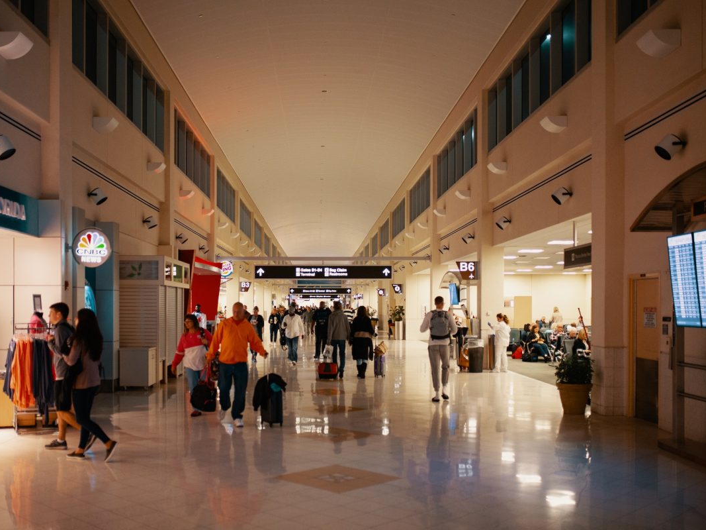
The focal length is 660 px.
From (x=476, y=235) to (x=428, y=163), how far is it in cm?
763

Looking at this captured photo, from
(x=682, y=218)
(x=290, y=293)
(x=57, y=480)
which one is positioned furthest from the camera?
(x=290, y=293)

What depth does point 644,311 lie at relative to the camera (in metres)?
9.41

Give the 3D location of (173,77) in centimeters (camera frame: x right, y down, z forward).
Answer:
(-461, -481, 1700)

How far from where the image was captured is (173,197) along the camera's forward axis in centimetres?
1753

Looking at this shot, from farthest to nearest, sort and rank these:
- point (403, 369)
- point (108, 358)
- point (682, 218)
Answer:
point (403, 369)
point (108, 358)
point (682, 218)

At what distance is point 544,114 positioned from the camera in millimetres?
12852

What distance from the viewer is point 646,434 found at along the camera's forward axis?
331 inches

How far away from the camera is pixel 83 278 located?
10.5 meters

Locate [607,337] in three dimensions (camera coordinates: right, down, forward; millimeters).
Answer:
(3730, 1064, 9860)

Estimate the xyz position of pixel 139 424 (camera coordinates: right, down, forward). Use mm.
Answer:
(-2851, 2138, 8831)

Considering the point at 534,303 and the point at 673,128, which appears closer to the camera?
the point at 673,128

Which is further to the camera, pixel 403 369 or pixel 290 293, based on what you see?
pixel 290 293

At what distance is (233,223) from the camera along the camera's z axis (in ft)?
96.0

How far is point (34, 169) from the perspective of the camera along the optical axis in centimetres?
976

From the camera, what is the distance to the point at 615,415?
9.73m

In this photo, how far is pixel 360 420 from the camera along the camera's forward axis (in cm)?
927

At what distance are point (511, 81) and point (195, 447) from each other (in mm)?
11457

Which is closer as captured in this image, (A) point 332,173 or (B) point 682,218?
(B) point 682,218

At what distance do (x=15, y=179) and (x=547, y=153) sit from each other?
9.14m

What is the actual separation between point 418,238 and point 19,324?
20840mm

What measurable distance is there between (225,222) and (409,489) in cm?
2190

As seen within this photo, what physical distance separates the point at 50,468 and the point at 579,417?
702 centimetres
